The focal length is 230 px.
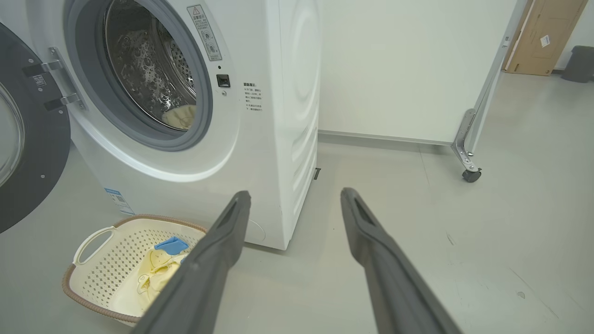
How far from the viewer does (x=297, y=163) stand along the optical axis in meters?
0.606

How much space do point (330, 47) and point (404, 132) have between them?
48.3 cm

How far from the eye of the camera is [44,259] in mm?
642

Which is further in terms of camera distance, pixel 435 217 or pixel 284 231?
pixel 435 217

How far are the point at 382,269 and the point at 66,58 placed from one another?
27.40 inches

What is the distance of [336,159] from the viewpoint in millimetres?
1011

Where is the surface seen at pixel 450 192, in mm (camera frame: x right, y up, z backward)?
(569, -98, -841)

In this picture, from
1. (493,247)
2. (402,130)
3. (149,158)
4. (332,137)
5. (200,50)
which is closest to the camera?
(200,50)

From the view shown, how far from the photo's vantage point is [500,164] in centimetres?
96.2

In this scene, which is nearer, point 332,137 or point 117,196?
point 117,196

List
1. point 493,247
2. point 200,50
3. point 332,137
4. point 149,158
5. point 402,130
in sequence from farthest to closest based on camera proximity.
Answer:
point 332,137 > point 402,130 > point 493,247 > point 149,158 > point 200,50

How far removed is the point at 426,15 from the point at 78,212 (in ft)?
4.563

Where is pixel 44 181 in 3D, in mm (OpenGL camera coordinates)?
(-559, -34, -482)

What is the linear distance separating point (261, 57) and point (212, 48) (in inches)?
3.76

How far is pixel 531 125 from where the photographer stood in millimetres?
1227

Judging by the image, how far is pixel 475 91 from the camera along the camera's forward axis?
2.865 ft

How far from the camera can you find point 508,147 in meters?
1.062

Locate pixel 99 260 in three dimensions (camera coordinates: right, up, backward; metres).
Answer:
(-0.471, -0.225, -0.530)

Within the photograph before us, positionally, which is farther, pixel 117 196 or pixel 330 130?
pixel 330 130

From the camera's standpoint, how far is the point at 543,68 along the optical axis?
197.4 centimetres

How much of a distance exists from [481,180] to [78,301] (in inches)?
49.18

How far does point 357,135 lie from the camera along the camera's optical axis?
1048mm

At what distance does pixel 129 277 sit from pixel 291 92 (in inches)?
25.14
